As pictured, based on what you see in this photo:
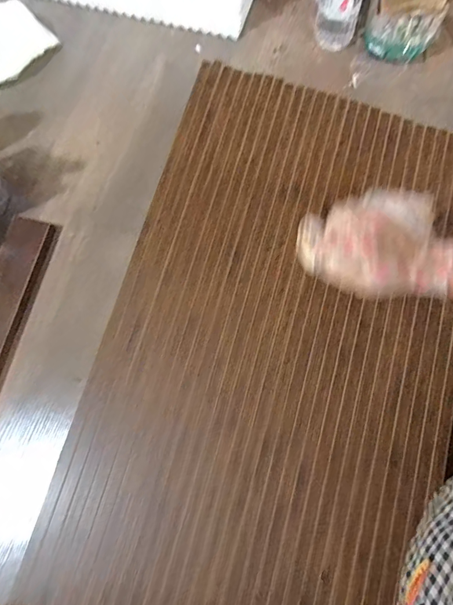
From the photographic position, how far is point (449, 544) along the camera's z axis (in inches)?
9.01

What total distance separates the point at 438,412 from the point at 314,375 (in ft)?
0.483

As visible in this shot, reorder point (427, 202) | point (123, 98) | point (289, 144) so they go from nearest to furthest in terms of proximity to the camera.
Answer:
point (427, 202), point (289, 144), point (123, 98)

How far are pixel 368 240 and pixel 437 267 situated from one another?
0.080 m

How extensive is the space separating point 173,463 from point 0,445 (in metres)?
0.247

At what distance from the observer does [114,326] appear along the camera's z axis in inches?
17.29

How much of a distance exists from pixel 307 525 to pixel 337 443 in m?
0.093

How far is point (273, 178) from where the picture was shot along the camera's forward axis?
0.488m

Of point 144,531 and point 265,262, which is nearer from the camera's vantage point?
point 144,531

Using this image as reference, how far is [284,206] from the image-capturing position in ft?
1.550

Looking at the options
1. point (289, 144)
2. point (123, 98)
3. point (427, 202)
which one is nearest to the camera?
point (427, 202)

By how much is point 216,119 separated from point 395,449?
0.490 meters

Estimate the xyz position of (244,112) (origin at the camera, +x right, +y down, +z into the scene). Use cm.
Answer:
(2.9, -25.8, 52.8)

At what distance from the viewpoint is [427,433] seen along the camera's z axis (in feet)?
1.198

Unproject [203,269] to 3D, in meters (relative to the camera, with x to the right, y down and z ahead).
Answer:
(-0.027, -0.036, 0.449)

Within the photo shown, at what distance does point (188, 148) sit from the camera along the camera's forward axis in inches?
20.23

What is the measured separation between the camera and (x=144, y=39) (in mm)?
666

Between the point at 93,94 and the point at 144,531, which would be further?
the point at 93,94

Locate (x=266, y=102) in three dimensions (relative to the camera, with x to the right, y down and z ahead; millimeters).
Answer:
(59, -273, 529)

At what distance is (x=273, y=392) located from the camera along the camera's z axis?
395 mm

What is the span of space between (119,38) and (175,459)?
2.258 feet

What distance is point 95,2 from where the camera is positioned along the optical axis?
709mm

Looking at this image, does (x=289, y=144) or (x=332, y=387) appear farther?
(x=289, y=144)
